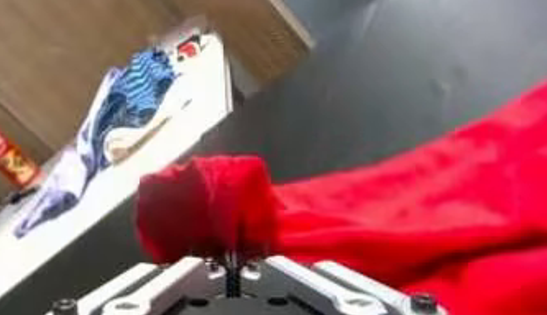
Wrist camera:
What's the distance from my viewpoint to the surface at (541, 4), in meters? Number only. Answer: 0.381
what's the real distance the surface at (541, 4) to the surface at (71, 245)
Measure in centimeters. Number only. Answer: 57.6
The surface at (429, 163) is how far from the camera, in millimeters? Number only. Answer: 302
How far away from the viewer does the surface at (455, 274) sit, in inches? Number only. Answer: 10.1
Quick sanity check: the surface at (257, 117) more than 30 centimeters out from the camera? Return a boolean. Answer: True
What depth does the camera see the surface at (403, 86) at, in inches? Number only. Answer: 16.6
